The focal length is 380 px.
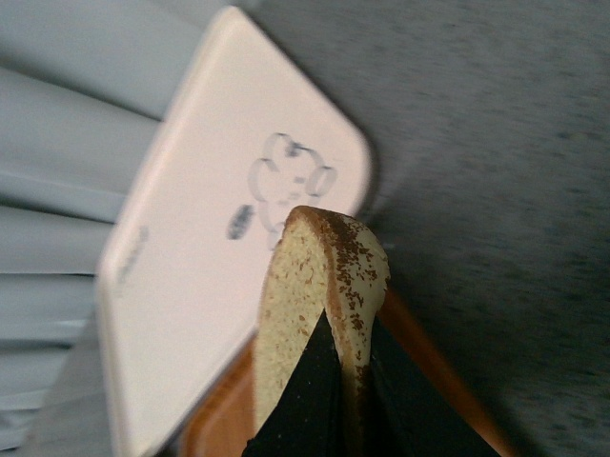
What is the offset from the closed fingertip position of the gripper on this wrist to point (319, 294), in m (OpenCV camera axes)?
(-0.003, -0.003, 0.019)

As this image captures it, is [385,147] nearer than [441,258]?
No

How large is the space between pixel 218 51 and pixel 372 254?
32.2 centimetres

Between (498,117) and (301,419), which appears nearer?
(301,419)

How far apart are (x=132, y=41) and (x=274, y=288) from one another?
0.281m

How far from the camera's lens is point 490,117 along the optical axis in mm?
187

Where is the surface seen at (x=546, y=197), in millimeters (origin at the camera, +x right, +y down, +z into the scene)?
(103, -15, 160)

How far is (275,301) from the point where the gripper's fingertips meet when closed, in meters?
0.063

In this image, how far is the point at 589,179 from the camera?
150 mm

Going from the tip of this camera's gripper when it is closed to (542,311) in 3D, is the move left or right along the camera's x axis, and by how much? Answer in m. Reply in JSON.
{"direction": "right", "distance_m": 0.088}

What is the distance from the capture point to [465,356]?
0.171m

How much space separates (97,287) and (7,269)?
10.1cm

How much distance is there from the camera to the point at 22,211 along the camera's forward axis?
38.3 centimetres

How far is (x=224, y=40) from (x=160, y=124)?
102 mm

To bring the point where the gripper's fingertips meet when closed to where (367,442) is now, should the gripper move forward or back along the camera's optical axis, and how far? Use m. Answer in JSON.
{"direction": "back", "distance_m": 0.031}

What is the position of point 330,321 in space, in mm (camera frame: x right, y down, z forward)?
(5, 19, 82)

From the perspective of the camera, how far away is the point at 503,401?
6.13 inches

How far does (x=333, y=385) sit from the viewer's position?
69mm

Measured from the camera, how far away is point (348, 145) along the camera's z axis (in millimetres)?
230

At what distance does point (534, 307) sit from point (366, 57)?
193mm

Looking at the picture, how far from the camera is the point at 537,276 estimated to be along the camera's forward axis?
0.511 feet

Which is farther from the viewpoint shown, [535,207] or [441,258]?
[441,258]

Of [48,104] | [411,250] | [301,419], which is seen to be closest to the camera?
[301,419]

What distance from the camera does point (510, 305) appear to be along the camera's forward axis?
0.161 meters

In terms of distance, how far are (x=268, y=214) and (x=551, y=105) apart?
17.6cm

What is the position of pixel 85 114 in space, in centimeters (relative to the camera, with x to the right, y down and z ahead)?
(-19.8, -10.6, 33.8)

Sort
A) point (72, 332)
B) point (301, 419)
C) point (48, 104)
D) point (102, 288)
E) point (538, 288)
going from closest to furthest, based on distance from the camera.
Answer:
point (301, 419) < point (538, 288) < point (48, 104) < point (102, 288) < point (72, 332)
